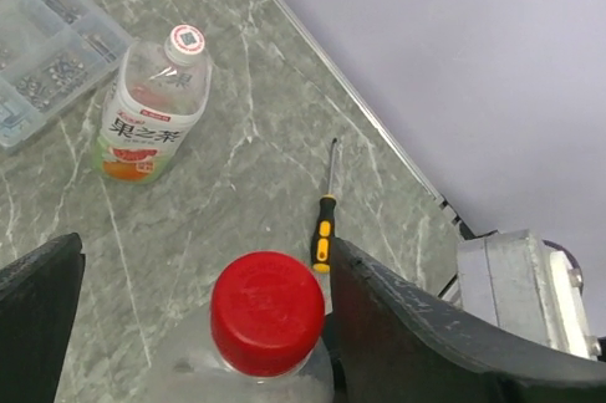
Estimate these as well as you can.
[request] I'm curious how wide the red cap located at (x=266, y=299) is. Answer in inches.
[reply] 1.2 in
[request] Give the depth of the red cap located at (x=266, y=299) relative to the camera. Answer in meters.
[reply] 0.148 m
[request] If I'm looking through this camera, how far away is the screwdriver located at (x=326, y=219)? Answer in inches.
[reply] 26.8 in
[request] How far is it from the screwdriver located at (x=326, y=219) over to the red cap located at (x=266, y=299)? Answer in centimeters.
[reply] 54.5 cm
